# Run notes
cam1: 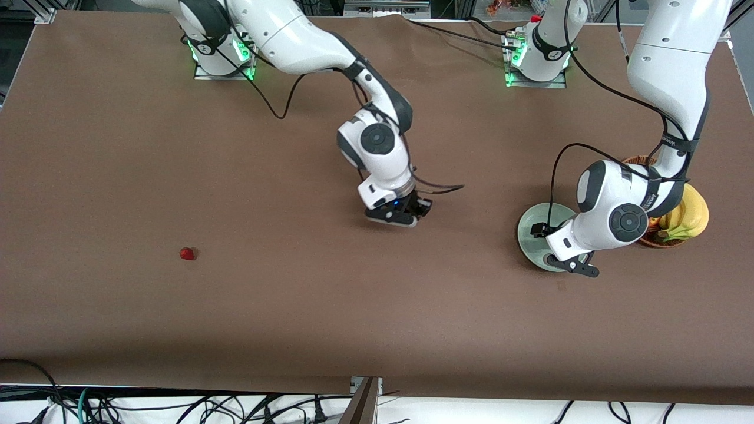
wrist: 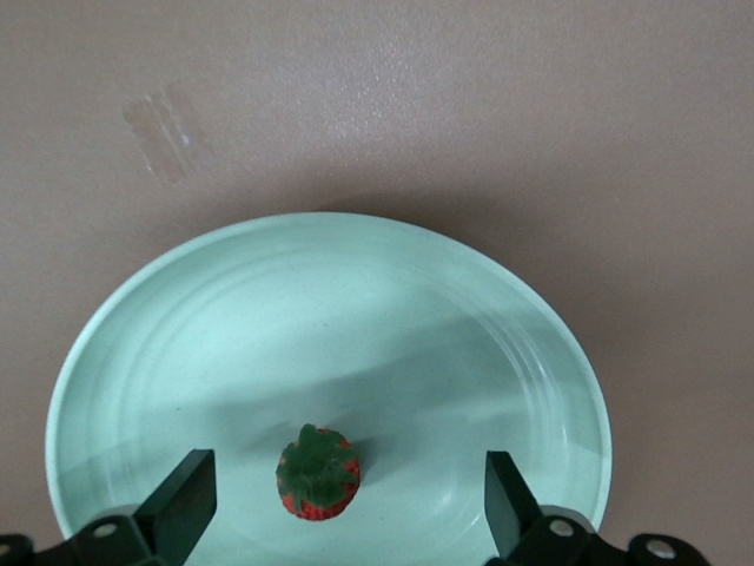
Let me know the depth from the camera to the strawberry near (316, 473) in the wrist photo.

15.7 centimeters.

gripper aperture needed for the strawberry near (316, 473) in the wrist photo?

2.9 centimeters.

